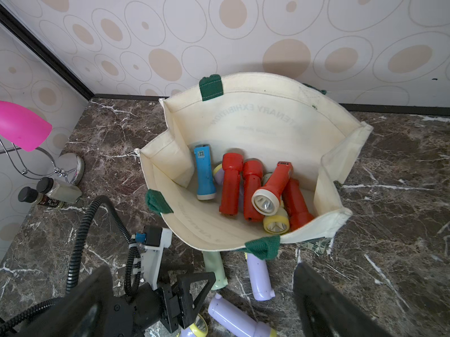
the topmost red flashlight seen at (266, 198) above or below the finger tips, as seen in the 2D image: Above
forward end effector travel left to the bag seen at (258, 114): 285 millimeters
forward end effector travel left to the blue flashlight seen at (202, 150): 338 millimeters
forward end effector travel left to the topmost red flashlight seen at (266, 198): 213 millimeters
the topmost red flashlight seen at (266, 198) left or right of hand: Right
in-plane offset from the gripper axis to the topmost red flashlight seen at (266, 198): Right: 110 millimeters, down: 106 millimeters
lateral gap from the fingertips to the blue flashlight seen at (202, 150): Left: 3 millimeters
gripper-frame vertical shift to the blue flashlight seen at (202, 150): Down: 72 millimeters
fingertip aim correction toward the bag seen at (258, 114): Right: 99 millimeters, up: 15 millimeters
